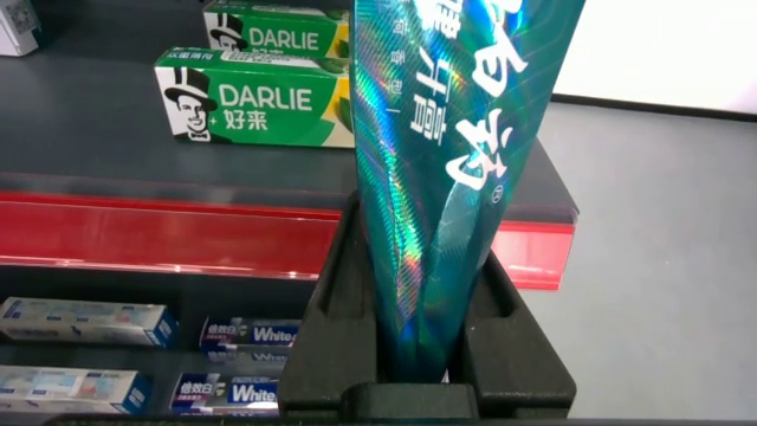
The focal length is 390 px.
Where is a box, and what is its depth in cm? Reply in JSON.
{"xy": [243, 96], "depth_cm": 23.2}
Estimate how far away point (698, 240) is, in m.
1.588
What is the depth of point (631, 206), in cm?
169.0
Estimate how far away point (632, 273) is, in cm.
146.7
